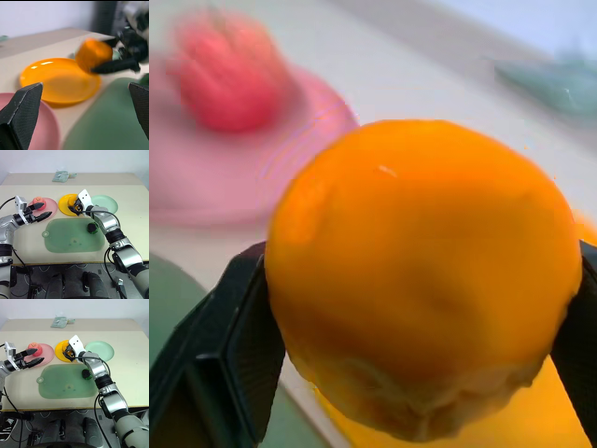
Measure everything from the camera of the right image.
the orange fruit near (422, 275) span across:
2.2 inches
